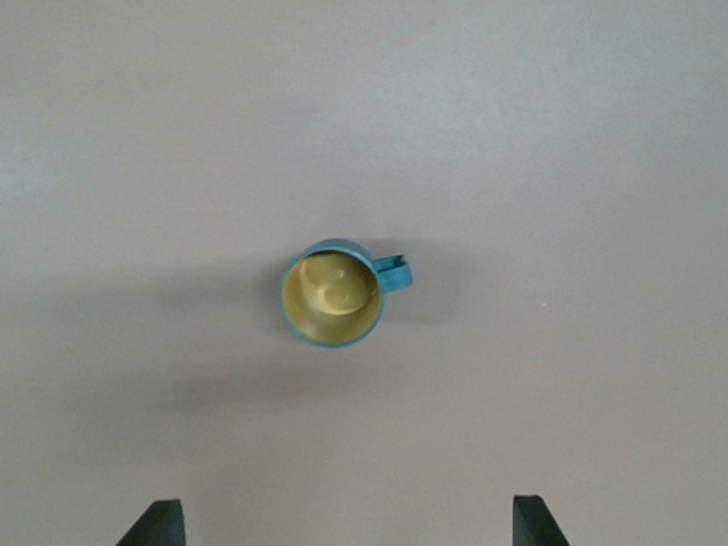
The camera sees the point at [668, 311] at a depth of 20.9 in.
Measured in 3D, the distance from the point at [686, 409] to the point at [464, 475] is 9.3 in.
The range from the camera to the point at [464, 475] is 22.3 in.
